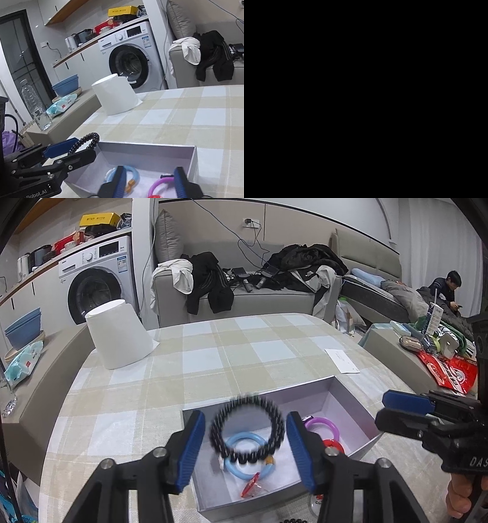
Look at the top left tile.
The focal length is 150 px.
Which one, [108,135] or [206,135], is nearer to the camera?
[206,135]

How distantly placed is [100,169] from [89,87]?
1.86 metres

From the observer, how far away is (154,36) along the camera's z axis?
1283 mm

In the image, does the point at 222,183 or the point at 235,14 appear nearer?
the point at 222,183

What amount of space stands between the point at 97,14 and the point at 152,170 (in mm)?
2386

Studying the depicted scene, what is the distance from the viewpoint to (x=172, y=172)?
0.656ft

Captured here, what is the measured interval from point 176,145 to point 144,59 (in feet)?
4.10

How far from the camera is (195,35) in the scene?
1211mm

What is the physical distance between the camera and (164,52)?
130.9 cm

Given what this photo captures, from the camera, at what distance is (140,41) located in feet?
4.37

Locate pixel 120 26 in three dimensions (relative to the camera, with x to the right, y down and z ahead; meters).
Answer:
(-0.042, -0.743, 1.413)

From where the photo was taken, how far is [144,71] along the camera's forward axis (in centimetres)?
139.4

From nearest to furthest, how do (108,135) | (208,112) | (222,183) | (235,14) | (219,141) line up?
(222,183) < (219,141) < (208,112) < (108,135) < (235,14)

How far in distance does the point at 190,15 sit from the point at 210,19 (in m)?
0.27

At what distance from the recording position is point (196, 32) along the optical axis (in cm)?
124.1

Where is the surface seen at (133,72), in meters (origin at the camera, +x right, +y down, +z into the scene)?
(0.111, -0.276, 1.555)

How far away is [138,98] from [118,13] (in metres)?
1.28

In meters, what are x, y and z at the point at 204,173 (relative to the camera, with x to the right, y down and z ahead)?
(0.121, 0.108, 0.180)

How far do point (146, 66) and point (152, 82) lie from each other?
0.572 feet

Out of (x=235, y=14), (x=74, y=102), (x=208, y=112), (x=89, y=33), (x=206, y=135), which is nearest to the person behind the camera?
(x=206, y=135)

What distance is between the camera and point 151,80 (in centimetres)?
144.6

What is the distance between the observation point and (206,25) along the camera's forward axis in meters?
1.28
